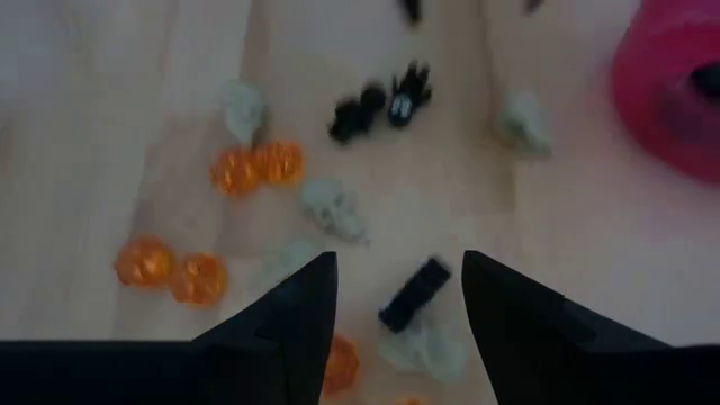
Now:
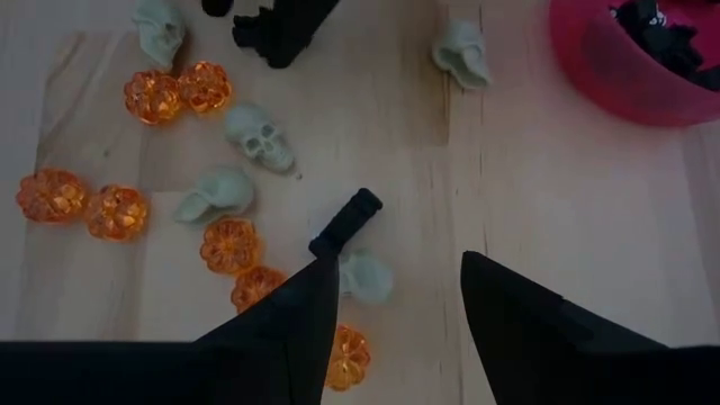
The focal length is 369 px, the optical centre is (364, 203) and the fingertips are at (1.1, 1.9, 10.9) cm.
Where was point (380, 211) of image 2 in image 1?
[448, 281]
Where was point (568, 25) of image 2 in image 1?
[633, 88]
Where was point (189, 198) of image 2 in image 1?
[265, 267]
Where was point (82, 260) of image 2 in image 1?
[163, 323]
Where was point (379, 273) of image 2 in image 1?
[452, 348]
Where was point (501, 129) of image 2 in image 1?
[568, 198]
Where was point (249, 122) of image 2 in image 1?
[322, 193]
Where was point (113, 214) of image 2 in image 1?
[193, 280]
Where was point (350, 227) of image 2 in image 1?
[419, 297]
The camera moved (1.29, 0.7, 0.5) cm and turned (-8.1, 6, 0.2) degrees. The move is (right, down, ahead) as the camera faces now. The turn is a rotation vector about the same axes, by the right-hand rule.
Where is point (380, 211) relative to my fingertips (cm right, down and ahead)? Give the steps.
Same point in image 1: (448, 281)
Lens distortion: small
With the camera's turn undone = (448, 281) rotated by (8.1, -6, -0.2) degrees = (407, 227)
Disparity in x = 407 - 380 = 27 px
Pixels from centre = 407 - 364 = 43 px
Depth = (focal length * move right - pixels from centre * move ahead) / disparity = (369 * 1.29 - 43 * 0.5) / 27 = (476.01 - 21.5) / 27 = 454.51 / 27 = 16.8 cm
Right of the camera = (x - centre x) * depth / focal length = (380 - 364) * 16.8 / 369 = 0.7 cm
Down from the camera = (y - centre y) * depth / focal length = (211 - 203) * 16.8 / 369 = 0.4 cm
Offset = (right, down, depth) - fingertips = (0.7, 0.4, 16.8) - (1.1, 1.9, 10.9) = (-0.4, -1.5, 5.9) cm
Between the fingers? no
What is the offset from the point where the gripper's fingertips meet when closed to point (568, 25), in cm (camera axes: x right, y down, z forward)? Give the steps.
Same point in image 1: (633, 88)
Lens distortion: small
With the camera's turn undone = (633, 88) rotated by (8.1, -6, -0.2) degrees = (590, 37)
Disparity in x = 590 - 568 = 22 px
Pixels from centre = 590 - 364 = 226 px
Depth = (focal length * move right - pixels from centre * move ahead) / disparity = (369 * 1.29 - 226 * 0.5) / 22 = (476.01 - 113) / 22 = 363.01 / 22 = 16.5 cm
Right of the camera ≈ 9.3 cm
Down from the camera ≈ -8.1 cm
Offset = (right, down, depth) - fingertips = (9.3, -8.1, 16.5) - (1.1, 1.9, 10.9) = (8.2, -10.0, 5.6) cm
Between the fingers? no
